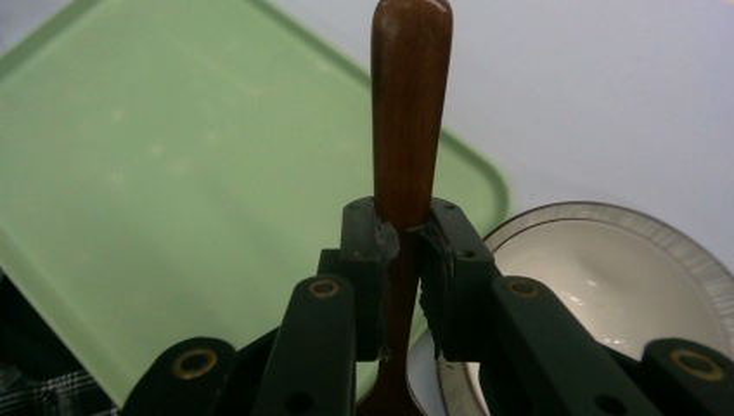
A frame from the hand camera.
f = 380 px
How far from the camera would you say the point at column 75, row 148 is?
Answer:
The camera is 28.2 centimetres from the point at column 75, row 148.
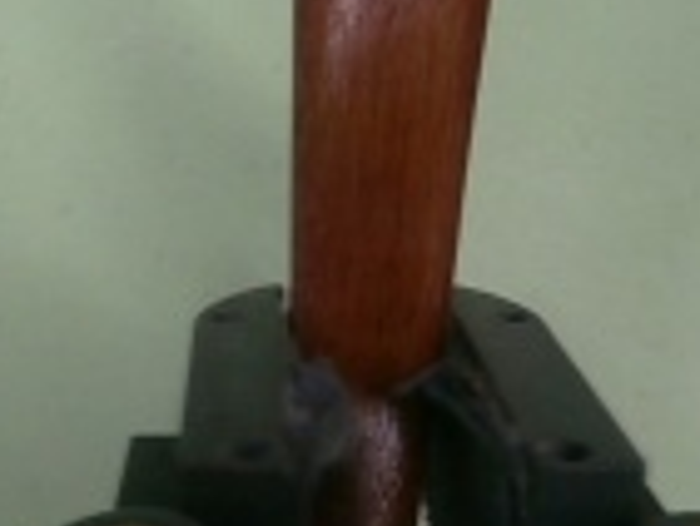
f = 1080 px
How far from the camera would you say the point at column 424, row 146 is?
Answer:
The camera is 8.3 centimetres from the point at column 424, row 146.
